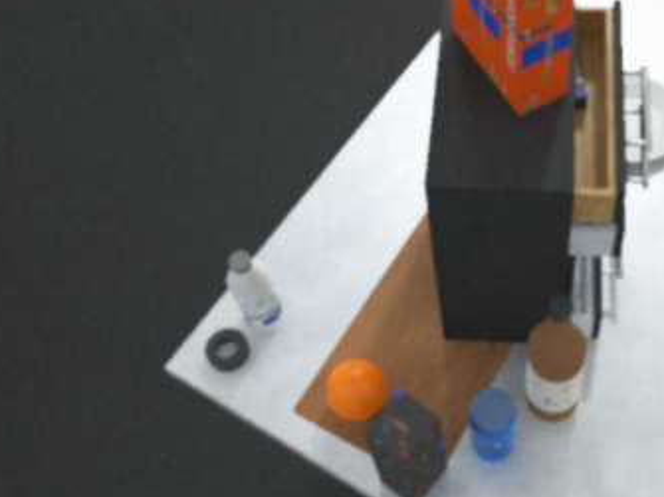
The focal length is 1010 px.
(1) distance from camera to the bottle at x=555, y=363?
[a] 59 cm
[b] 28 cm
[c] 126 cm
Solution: [c] 126 cm
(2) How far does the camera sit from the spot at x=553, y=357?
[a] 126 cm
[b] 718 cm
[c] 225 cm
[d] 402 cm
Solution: [a] 126 cm
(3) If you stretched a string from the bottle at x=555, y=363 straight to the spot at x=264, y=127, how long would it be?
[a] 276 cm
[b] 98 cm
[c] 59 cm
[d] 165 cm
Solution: [d] 165 cm
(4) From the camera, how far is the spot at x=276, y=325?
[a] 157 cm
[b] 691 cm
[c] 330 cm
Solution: [a] 157 cm
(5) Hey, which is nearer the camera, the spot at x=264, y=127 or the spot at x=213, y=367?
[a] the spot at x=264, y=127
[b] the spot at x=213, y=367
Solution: [b] the spot at x=213, y=367
